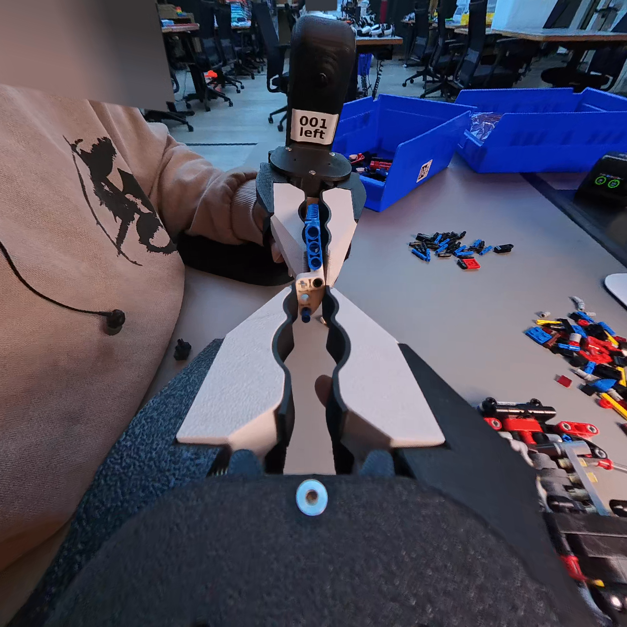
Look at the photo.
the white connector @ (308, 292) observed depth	13.8 centimetres
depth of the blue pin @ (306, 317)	14.3 centimetres
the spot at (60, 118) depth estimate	21.6 centimetres
